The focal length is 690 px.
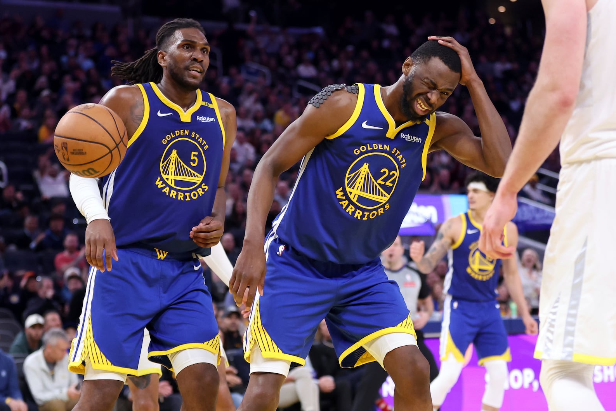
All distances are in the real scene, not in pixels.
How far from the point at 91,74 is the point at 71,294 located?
6.77 metres

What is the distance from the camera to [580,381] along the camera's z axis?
233 cm

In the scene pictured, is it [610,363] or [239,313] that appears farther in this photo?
[239,313]

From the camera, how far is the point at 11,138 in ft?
41.1

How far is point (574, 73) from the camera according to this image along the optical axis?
2218 mm

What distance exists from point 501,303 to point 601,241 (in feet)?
32.4

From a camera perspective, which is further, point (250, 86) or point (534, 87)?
point (250, 86)

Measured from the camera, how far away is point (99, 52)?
16.0 meters

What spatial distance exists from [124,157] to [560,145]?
2.20 meters

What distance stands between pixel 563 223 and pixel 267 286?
1.59 metres

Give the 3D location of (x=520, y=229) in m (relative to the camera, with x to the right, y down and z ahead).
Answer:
(4.89, 0.56, 15.79)

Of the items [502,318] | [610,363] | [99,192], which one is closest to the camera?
[610,363]

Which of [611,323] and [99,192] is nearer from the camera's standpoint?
[611,323]

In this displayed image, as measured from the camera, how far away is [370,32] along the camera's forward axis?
72.8 ft

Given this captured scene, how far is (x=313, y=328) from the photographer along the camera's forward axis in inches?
135

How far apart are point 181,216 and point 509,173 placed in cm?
187

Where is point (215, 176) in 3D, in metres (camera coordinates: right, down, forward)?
(-0.51, -0.16, 3.80)

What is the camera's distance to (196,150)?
3.72m

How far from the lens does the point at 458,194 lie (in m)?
14.7

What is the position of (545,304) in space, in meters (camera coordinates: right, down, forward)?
(0.83, 0.35, 2.41)

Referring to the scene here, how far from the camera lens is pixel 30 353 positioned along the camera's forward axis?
7.91 metres

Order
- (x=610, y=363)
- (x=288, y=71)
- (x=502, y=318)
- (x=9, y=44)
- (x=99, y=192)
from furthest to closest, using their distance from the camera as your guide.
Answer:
1. (x=288, y=71)
2. (x=9, y=44)
3. (x=502, y=318)
4. (x=99, y=192)
5. (x=610, y=363)

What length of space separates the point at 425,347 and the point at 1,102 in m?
10.0
